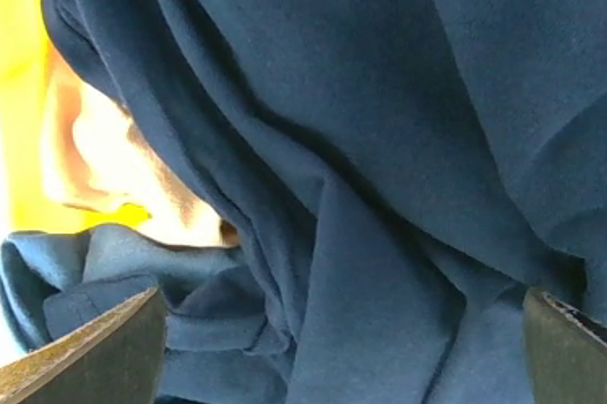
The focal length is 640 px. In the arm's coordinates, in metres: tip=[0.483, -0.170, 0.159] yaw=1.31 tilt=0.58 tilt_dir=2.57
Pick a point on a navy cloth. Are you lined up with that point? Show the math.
Navy cloth: pixel (461, 68)
Spot straight below the gripper: (339, 303)
Gap right in the image ≈ 0.017 m
Gap up in the image ≈ 0.057 m
Image right, in the arm's axes = (cos(yaw), sin(yaw)) = (cos(1.31), sin(1.31)) = (0.258, 0.966)
Image up, in the arm's axes = (-sin(yaw), cos(yaw)) = (-0.966, 0.258)
Move = gap right * image right + gap up * image up = 0.017 * (0.258, 0.966) + 0.057 * (-0.966, 0.258) = (-0.051, 0.031) m
New position = tip + move = (0.483, -0.170) + (-0.051, 0.031) = (0.432, -0.139) m
Distance to move = sqrt((-0.051)^2 + 0.031^2) = 0.060 m
Lined up (within 0.02 m)? 0.060 >= 0.02, so no
